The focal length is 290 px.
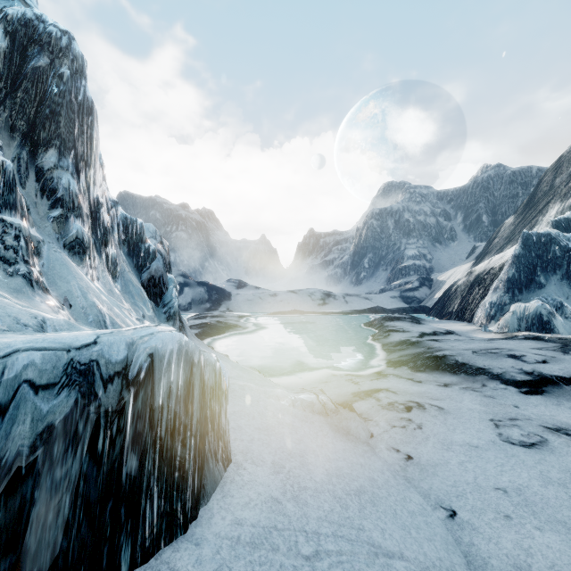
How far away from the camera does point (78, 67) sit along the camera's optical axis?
682 cm

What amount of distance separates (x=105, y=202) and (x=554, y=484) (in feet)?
37.5

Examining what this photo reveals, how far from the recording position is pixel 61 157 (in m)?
6.22

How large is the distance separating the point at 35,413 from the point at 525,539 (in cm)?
510

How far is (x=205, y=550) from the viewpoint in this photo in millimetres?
2057

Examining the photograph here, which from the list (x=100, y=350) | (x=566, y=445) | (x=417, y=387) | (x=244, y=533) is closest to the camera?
(x=100, y=350)

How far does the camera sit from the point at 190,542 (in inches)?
81.4

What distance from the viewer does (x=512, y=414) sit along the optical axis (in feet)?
22.5

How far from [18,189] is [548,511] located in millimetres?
9172

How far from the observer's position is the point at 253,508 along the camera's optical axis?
8.84 feet

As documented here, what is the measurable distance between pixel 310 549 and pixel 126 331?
7.91ft

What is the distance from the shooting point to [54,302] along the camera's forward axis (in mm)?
4039

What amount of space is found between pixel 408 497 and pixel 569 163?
49.9 m

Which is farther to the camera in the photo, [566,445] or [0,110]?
[0,110]

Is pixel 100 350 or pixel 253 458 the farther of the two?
pixel 253 458

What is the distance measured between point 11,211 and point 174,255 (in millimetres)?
77936

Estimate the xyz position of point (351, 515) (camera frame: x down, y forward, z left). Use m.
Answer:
(2.53, 3.14, -0.72)

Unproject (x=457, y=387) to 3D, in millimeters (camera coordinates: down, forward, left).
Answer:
(3100, 8664, -5212)

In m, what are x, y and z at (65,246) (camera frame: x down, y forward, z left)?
(-0.76, 5.59, 4.30)

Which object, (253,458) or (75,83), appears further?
(75,83)

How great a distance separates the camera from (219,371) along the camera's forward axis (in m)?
3.04

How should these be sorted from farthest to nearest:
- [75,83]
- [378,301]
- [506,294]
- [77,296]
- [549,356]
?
[378,301], [506,294], [549,356], [75,83], [77,296]

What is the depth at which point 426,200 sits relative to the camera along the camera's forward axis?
2904 inches
